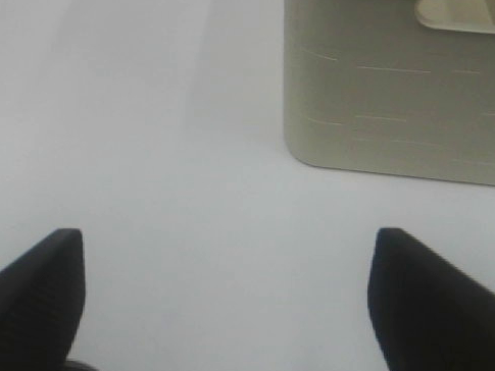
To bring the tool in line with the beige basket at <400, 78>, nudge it right.
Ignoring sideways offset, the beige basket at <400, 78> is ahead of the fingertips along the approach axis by 8.3 in.
